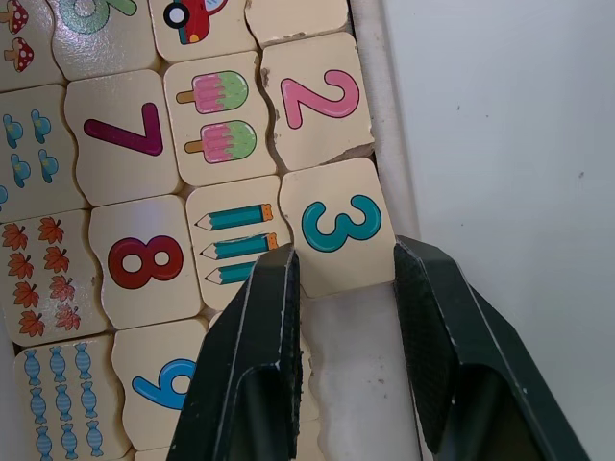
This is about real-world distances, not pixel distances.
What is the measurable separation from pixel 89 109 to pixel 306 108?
0.06 metres

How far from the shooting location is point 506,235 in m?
0.12

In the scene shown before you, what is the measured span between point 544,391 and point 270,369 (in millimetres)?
42

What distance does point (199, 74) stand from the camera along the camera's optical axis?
0.349 feet

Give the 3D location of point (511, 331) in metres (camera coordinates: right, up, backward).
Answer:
(0.036, -0.018, -0.065)

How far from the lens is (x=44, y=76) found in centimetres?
10.6

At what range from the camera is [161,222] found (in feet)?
0.35

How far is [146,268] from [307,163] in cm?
5.5

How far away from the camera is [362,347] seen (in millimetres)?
113

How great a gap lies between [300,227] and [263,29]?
0.06 metres

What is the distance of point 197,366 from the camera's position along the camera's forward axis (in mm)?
62

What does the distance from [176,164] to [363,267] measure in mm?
61

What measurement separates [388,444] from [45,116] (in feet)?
0.46

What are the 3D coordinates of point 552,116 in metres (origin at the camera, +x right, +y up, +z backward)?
(0.076, 0.034, -0.114)

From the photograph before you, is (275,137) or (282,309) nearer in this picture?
(282,309)

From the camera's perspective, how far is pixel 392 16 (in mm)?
111

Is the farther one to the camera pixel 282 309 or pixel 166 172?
pixel 166 172

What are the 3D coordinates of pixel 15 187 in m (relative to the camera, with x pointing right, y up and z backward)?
(-0.083, 0.012, -0.107)

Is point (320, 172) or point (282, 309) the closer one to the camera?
point (282, 309)

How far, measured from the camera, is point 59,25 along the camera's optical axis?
0.10 metres

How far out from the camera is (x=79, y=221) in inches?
4.24
